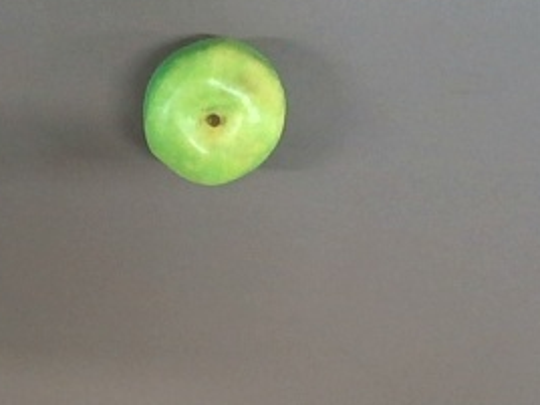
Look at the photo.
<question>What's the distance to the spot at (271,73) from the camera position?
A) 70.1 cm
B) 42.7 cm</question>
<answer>B</answer>
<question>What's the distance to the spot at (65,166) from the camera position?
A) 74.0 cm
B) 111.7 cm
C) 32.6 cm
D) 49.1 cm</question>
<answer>D</answer>
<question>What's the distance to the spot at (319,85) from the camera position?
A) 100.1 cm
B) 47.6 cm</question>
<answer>B</answer>
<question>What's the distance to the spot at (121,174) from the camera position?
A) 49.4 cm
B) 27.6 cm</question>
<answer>A</answer>
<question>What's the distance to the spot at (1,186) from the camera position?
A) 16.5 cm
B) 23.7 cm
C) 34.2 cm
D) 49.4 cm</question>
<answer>D</answer>
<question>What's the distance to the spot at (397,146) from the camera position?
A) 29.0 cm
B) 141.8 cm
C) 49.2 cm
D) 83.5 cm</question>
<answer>C</answer>
